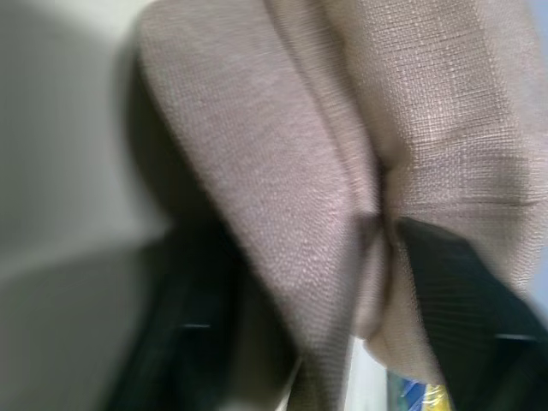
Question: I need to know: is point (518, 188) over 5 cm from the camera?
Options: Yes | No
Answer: Yes

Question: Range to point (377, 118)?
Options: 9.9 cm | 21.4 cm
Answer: 9.9 cm

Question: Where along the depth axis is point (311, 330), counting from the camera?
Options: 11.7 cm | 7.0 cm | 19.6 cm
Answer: 7.0 cm

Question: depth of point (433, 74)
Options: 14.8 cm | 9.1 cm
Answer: 9.1 cm

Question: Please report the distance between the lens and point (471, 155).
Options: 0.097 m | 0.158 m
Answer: 0.097 m

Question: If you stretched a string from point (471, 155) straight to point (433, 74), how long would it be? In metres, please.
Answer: 0.026 m

